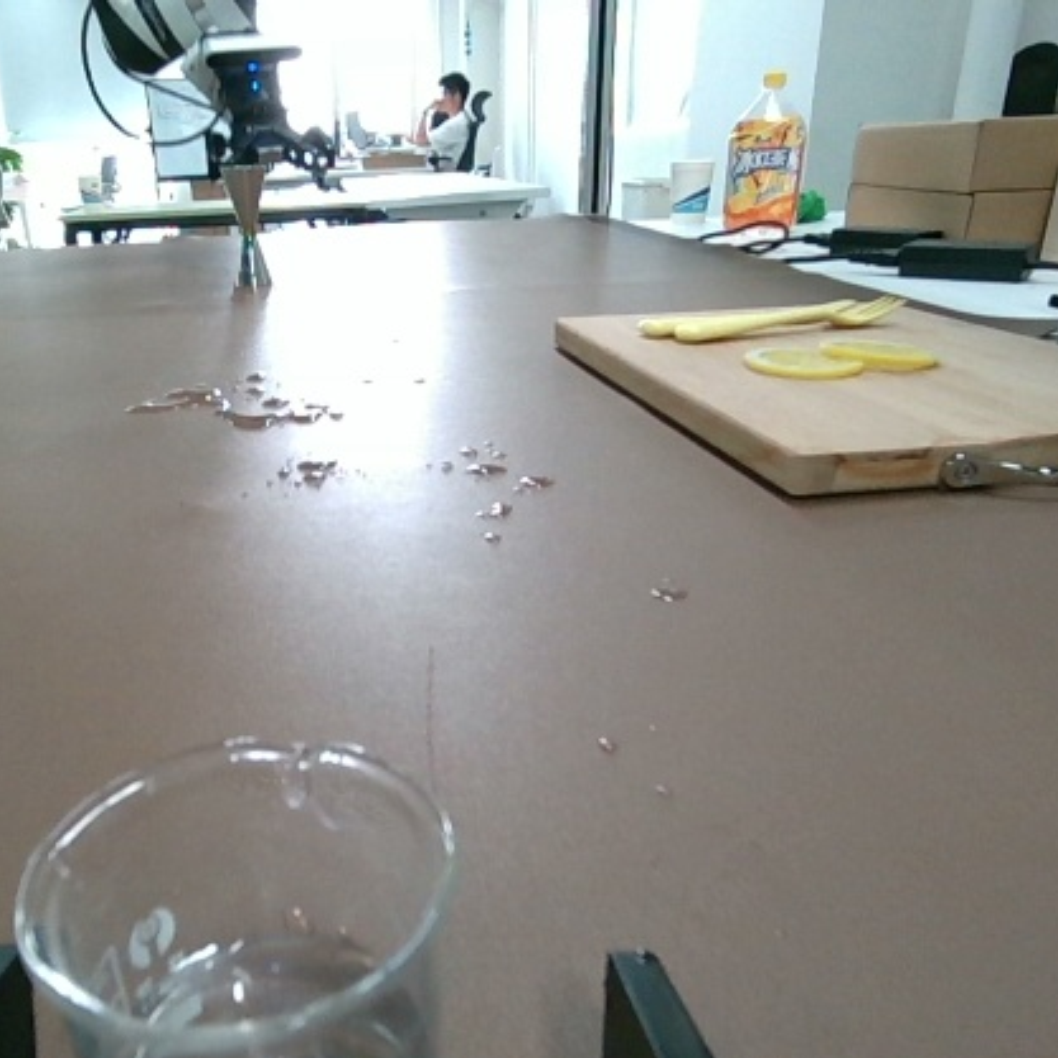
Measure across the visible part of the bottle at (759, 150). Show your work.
True size ≈ 9.9 cm
Endpoints: (730, 149), (805, 154)
Size in pixels = sqrt((805 - 730)^2 + (154 - 149)^2) = 75 px
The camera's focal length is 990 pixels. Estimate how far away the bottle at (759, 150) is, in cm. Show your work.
Distance = focal length * true size / size in pixels = 990 * 9.9 / 75 = 130.7 cm
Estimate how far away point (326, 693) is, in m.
0.260
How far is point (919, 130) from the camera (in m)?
1.081
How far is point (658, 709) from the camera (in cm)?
24.7
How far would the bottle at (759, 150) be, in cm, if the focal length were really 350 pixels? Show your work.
Distance = focal length * true size / size in pixels = 350 * 9.9 / 75 = 46.2 cm
